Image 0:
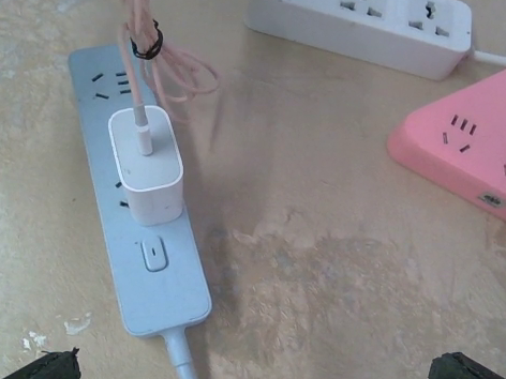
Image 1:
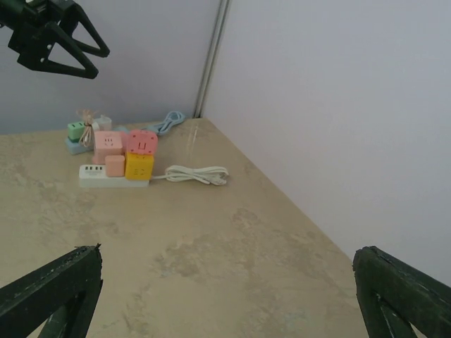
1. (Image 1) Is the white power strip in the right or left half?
Left
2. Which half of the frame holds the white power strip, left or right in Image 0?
Right
